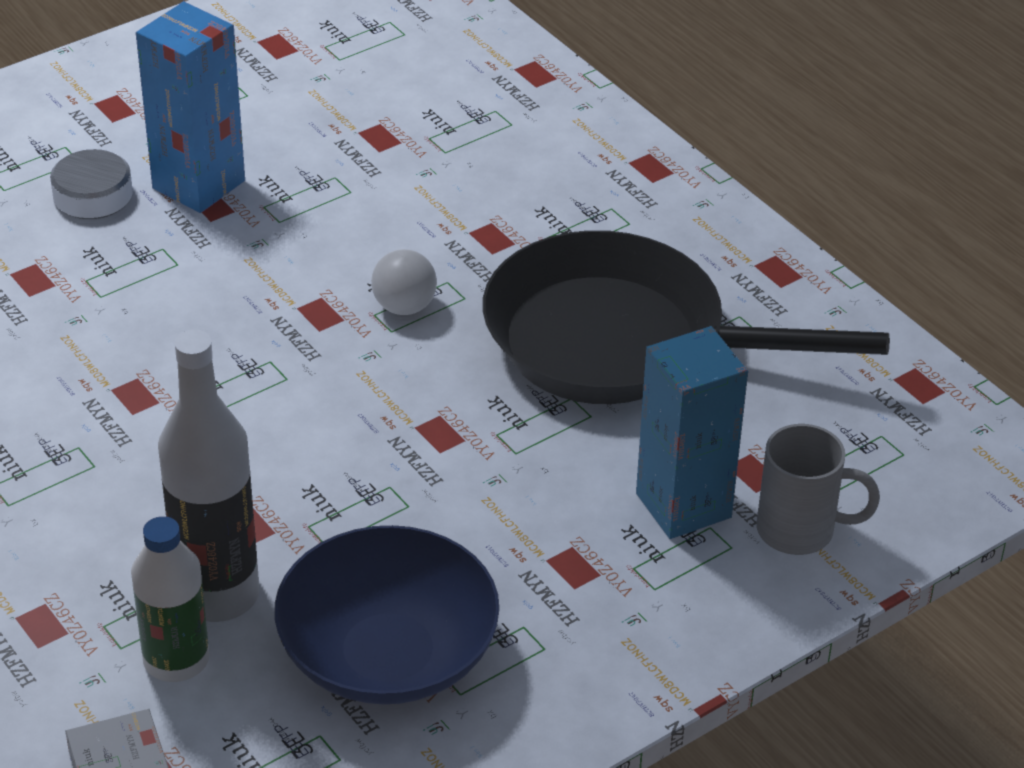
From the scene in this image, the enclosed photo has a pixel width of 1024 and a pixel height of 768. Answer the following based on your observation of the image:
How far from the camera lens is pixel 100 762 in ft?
6.520

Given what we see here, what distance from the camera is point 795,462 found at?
2231 millimetres

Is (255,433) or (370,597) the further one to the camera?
(255,433)

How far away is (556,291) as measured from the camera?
247.9 cm

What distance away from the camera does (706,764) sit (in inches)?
123.04

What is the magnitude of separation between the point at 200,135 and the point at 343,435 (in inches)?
15.60

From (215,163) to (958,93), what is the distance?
2.025m

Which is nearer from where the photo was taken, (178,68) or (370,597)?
(370,597)

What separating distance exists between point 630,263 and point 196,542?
2.065 feet

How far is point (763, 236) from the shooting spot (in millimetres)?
2557

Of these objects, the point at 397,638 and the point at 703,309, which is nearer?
the point at 397,638

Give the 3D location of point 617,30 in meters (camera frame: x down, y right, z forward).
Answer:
(-0.641, 0.191, 4.356)

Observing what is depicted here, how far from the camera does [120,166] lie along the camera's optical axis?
2.571 m

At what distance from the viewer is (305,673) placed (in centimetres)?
204.0

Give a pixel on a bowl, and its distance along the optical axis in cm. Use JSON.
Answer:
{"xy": [386, 613], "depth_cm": 214.9}

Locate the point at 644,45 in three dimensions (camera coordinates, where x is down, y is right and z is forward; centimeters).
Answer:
(-60.9, 23.8, 432.2)

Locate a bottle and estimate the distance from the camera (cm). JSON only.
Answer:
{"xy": [169, 604], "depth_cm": 202.5}

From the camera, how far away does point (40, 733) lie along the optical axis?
204.7 centimetres

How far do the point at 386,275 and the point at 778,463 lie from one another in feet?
1.494
